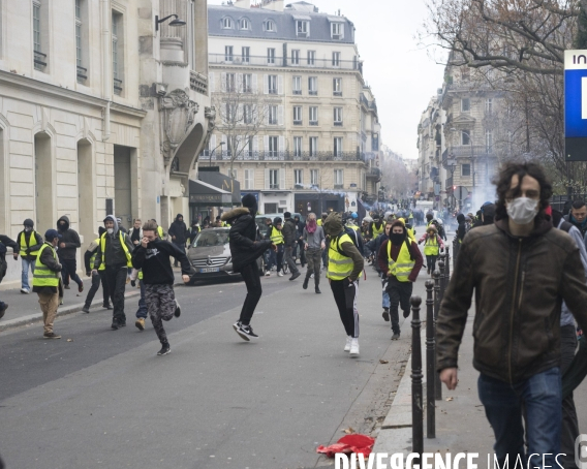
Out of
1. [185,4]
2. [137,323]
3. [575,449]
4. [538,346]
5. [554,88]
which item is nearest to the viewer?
[538,346]

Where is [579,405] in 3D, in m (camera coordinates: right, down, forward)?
(2.36, 1.41, 7.28)

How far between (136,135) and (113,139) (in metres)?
2.54

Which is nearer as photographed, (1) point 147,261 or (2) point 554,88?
(1) point 147,261

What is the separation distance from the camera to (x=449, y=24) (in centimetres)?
2329

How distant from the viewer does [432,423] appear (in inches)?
251

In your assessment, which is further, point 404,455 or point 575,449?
point 404,455

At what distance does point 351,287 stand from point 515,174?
263 inches

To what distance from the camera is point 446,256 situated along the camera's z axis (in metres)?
15.8

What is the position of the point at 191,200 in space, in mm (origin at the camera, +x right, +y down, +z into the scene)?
(-4387, -1447, 38004)

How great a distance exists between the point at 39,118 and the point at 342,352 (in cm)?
1537

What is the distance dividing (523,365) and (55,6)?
23.3m

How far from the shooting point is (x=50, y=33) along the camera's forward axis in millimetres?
24560

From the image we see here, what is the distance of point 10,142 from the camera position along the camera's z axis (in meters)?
22.0

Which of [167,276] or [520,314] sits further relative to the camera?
[167,276]

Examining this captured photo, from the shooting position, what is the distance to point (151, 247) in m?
11.6

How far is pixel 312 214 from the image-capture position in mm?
23361

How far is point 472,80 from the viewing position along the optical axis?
96.8ft

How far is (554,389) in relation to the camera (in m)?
4.03

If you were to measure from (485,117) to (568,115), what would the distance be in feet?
228

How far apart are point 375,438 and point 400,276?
19.4 ft

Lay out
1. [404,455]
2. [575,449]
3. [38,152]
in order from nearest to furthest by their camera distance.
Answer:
[575,449] < [404,455] < [38,152]

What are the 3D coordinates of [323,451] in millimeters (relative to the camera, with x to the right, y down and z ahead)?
(220, 1571, 6364)
